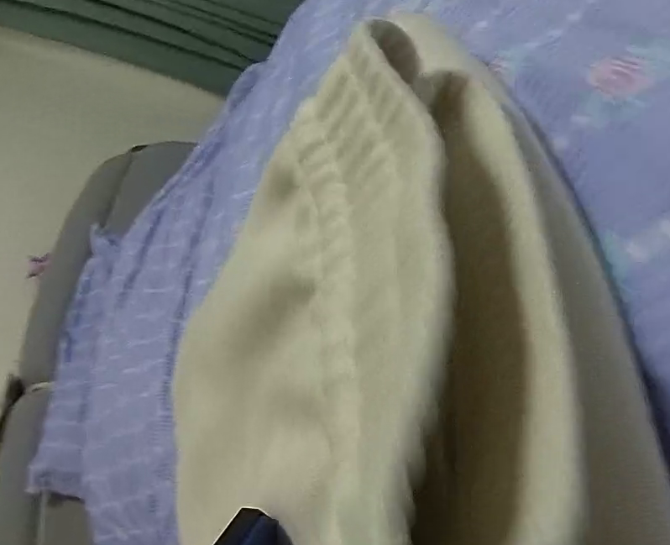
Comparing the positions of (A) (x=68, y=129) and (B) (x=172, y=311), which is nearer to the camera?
(B) (x=172, y=311)

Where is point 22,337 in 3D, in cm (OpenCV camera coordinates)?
(-103.6, 15.0, 146.5)

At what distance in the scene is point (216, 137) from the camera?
1.21 meters

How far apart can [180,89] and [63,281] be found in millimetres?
1308

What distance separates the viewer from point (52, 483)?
96.1 cm

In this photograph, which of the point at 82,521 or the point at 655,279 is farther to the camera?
the point at 82,521

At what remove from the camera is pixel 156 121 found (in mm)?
2210

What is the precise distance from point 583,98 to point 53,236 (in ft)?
6.32

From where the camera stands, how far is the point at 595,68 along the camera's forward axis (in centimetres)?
11.6

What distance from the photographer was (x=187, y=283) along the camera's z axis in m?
0.80

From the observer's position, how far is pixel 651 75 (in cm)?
9.8

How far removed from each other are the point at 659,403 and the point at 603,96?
0.08 m

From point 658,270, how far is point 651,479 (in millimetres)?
39

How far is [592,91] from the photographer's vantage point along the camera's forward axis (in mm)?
114

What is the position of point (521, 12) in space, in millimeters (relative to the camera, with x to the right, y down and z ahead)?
(58, -94, 157)

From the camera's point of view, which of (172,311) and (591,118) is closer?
(591,118)

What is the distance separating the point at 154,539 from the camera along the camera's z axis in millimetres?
627

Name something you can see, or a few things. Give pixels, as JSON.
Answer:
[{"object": "pants", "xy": [370, 337]}]
